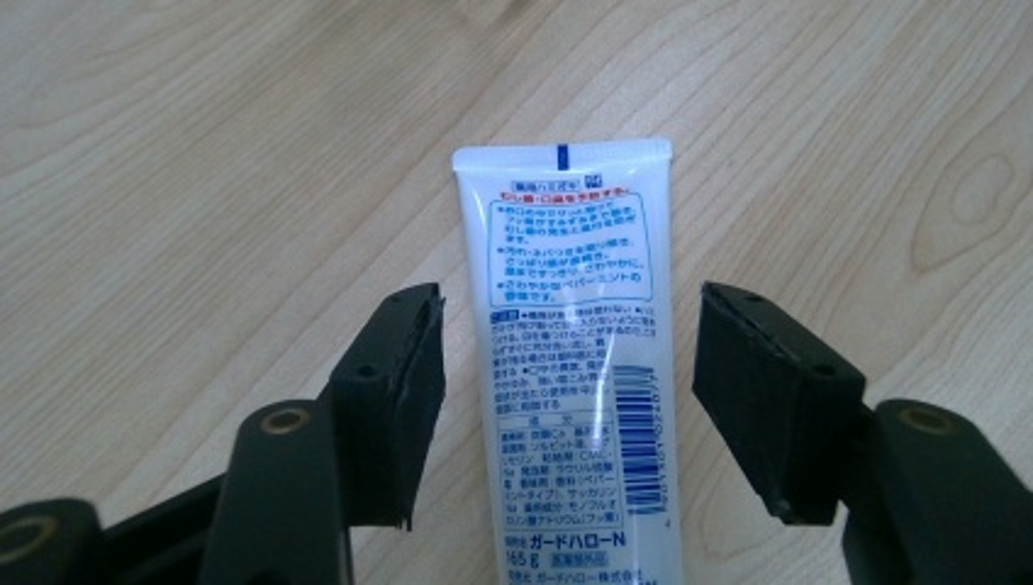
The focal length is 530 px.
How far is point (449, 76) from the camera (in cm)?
16.1
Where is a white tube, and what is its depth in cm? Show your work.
Position in the image: (573, 354)
Edge pixels: (482, 367), (674, 361)
Span in pixels = √((674 - 482)² + (367 - 361)²) = 192 px
Physical span ≈ 4.8 cm
Depth = focal length × physical span / span in pixels = 530 × 4.8 / 192 = 13.2 cm
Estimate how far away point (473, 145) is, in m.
0.158
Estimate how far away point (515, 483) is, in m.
0.116
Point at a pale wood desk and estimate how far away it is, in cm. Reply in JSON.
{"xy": [183, 147], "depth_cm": 16.0}
